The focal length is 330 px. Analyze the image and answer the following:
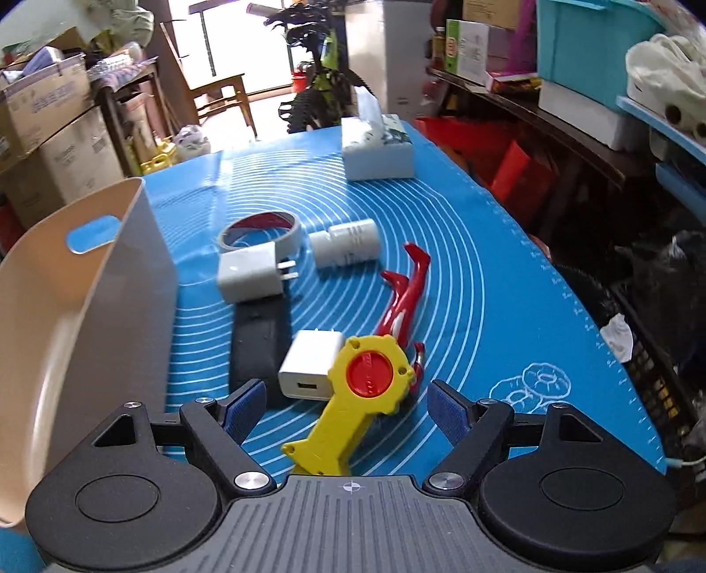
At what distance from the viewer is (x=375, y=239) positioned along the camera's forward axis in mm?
281

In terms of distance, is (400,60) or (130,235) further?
(400,60)

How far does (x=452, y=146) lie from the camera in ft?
3.079

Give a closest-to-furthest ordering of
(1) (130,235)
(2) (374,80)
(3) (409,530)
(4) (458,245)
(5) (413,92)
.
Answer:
(3) (409,530), (1) (130,235), (4) (458,245), (5) (413,92), (2) (374,80)

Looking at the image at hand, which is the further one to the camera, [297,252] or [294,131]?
[294,131]

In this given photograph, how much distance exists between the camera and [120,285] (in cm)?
17.2

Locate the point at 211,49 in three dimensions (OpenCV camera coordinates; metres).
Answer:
(-1.251, -2.329, 2.045)

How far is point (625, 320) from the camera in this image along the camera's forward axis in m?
0.439

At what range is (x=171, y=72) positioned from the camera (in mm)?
1345

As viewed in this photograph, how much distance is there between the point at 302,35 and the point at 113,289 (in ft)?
2.993

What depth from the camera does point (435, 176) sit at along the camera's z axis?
407mm

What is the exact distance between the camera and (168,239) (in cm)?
36.7

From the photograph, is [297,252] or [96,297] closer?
[96,297]

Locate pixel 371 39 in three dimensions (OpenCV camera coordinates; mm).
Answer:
(94, -1295, 1177)

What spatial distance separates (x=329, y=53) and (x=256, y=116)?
156.7 centimetres

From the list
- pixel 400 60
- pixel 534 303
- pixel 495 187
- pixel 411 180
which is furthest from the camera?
pixel 400 60

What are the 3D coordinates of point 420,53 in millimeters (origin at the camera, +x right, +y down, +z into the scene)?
(297, -1106, 1079)

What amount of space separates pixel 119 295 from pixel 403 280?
21.6cm

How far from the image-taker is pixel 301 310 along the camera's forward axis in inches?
10.81

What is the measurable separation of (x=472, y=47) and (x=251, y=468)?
1142 millimetres

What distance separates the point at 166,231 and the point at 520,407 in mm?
442

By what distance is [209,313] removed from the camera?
28.1cm

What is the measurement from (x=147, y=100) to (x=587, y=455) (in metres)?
2.025
